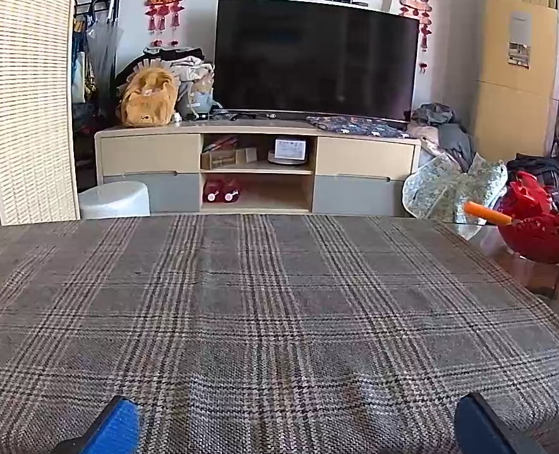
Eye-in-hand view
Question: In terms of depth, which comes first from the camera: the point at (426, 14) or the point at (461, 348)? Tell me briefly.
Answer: The point at (461, 348) is the nearer one.

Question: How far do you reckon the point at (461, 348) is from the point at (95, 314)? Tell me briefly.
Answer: Looks like 0.40 m.

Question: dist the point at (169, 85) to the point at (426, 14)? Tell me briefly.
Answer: Somewhere around 1.53 m.

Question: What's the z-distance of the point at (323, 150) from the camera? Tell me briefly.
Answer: That's 1.69 m.

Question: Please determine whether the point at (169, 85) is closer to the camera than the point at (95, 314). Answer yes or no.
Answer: no

